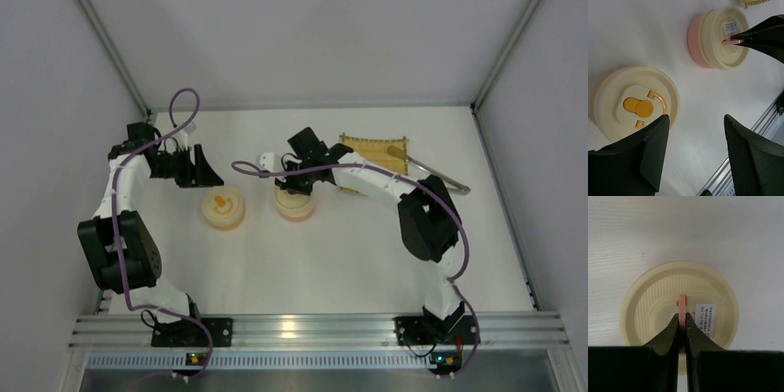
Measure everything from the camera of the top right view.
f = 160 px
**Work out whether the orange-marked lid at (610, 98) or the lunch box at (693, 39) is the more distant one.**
the lunch box

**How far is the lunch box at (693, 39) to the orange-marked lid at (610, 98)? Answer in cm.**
The distance is about 18.9 centimeters.

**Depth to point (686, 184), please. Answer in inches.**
Around 14.5 inches.

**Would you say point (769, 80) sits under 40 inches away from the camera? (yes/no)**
Yes.

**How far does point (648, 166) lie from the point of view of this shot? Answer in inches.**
3.6 inches or so.

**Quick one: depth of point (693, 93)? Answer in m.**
0.348 meters from the camera.

